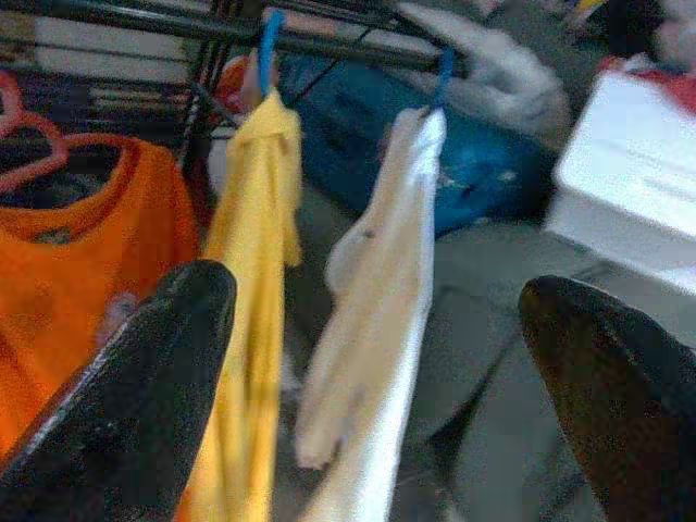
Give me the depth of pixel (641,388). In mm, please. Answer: 64mm
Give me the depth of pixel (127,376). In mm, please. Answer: 61mm
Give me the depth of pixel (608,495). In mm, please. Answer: 73mm
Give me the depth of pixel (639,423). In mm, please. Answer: 64mm
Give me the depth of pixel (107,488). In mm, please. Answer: 56mm
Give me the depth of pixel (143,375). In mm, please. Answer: 62mm
